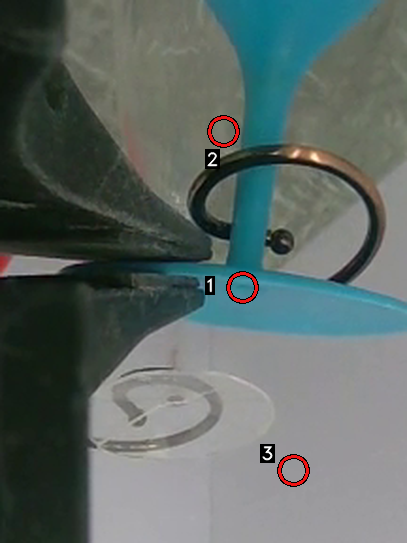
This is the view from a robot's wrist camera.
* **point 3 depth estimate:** 23 inches.
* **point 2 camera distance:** 23 inches.
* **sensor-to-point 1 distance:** 6 inches.
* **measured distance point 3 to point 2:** 11 inches.
